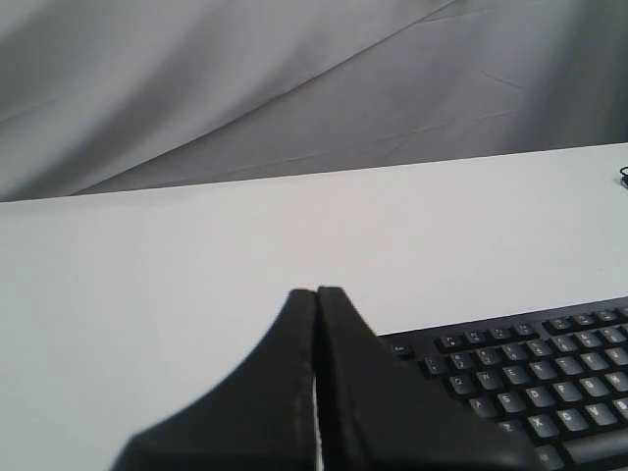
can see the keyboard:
Yes
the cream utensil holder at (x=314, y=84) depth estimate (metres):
Not in the image
